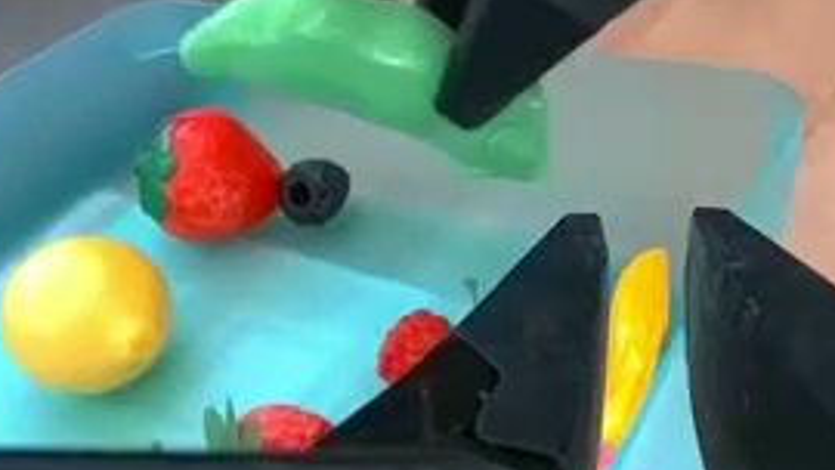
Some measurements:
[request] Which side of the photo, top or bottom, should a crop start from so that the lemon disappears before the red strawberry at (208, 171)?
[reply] Bottom
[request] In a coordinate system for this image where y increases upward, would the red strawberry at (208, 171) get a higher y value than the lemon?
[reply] Yes
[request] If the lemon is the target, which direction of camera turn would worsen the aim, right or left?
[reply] Right
